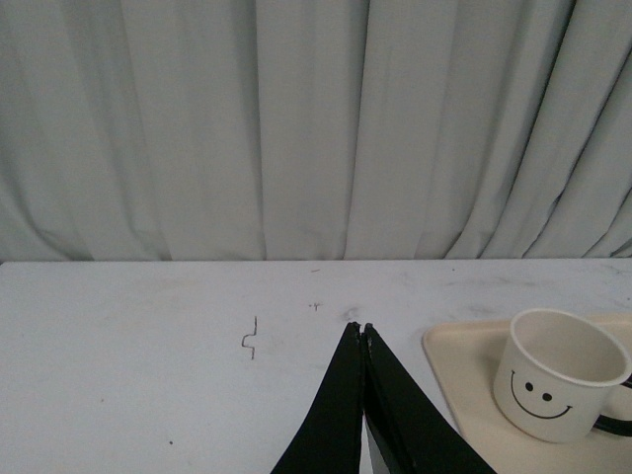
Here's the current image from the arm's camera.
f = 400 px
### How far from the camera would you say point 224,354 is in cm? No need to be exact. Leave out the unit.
44

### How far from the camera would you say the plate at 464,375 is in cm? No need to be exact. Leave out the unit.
42

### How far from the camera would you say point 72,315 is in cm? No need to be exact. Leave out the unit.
49

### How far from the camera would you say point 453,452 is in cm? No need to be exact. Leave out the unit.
6

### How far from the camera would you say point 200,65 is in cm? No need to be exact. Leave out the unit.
43

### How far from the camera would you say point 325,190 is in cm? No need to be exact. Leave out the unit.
53

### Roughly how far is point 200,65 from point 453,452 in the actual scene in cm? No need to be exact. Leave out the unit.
46

